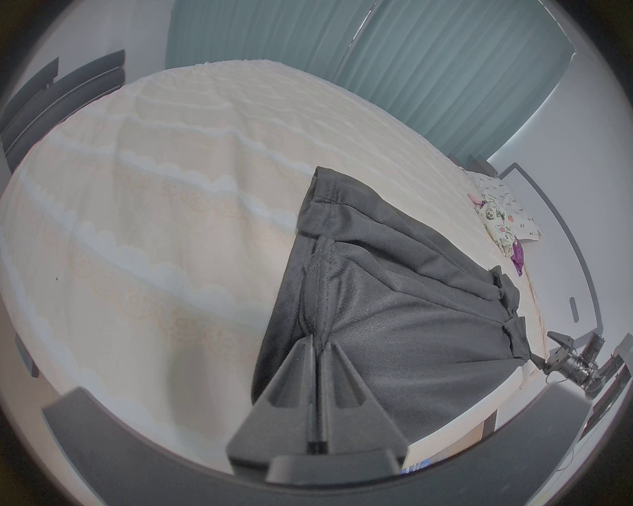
> Estimate the camera's range to the spot at pixel [345, 322]. [cm] Roughly is fine. Leave out the unit.
11
> Need to know the nearer one: the spot at pixel [367, 163] or the spot at pixel [247, 189].
spot at pixel [247, 189]
> What depth does the camera see the spot at pixel [298, 208] at in cm? Roughly is fine. Leave out the unit.
14
> From this vantage point, how far off is the spot at pixel [344, 220] in cm? Roughly is fine. Leave out the unit.
13
> distance from camera to the spot at pixel [333, 246] in cm? Roughly is fine. Leave out the unit.
13
> What's the camera's distance to the spot at pixel [229, 114] in cm? Roughly is fine. Leave out the unit.
18
> how far the spot at pixel [229, 114] from the spot at pixel [345, 322]
[cm] Roughly is fine. Leave out the unit.
28
